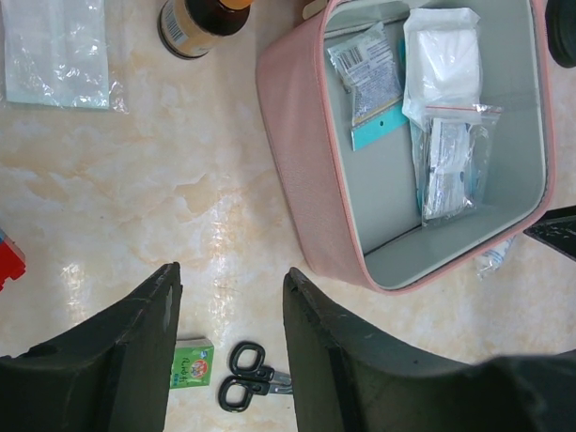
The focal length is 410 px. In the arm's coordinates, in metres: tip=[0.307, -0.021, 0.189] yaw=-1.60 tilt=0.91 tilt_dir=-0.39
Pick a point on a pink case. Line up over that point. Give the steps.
Pink case: at (292, 82)
Spot straight below the gripper: (132, 241)
Gap right in the picture ≈ 0.103 m
Gap up in the picture ≈ 0.116 m
Picture right, in the arm's axes = (cos(yaw), sin(yaw)) = (cos(-1.60), sin(-1.60)) = (-0.029, -1.000)
Picture up, in the arm's axes = (-sin(yaw), cos(yaw)) = (1.000, -0.029)
Move = gap right × picture right + gap up × picture up = 0.103 × (-0.029, -1.000) + 0.116 × (1.000, -0.029) = (0.113, -0.106) m
Target = tip + move = (0.307, -0.021) + (0.113, -0.106) = (0.420, -0.127) m
Length of the move = √(0.113² + (-0.106)²) = 0.155 m
Lined up before the move (within 0.02 m)? 0.155 ≥ 0.02, so no
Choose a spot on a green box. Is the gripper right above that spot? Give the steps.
Green box: at (193, 362)
Spot straight below the gripper: (132, 241)
Gap right in the picture ≈ 0.044 m
Gap up in the picture ≈ -0.096 m
Picture right, in the arm's axes = (cos(yaw), sin(yaw)) = (cos(-1.60), sin(-1.60)) = (-0.029, -1.000)
Picture up, in the arm's axes = (-sin(yaw), cos(yaw)) = (1.000, -0.029)
Move = gap right × picture right + gap up × picture up = 0.044 × (-0.029, -1.000) + (-0.096) × (1.000, -0.029) = (-0.097, -0.041) m
Target = tip + move = (0.307, -0.021) + (-0.097, -0.041) = (0.210, -0.062) m
Length of the move = √((-0.097)² + (-0.041)²) = 0.105 m
Lined up (within 0.02 m)? 0.105 ≥ 0.02, so no
